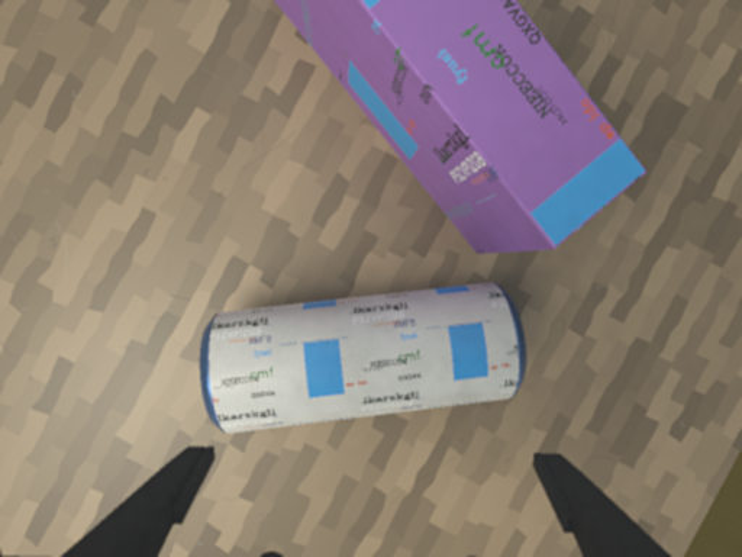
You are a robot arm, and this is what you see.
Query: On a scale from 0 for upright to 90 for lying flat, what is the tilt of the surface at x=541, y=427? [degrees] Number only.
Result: 90
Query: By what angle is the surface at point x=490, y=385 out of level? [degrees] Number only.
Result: 34
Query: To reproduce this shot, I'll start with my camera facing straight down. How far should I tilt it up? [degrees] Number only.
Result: 4
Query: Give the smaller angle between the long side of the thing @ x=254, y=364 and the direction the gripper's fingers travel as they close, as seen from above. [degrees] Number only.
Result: 7
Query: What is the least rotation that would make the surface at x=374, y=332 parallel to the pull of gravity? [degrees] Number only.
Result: 60
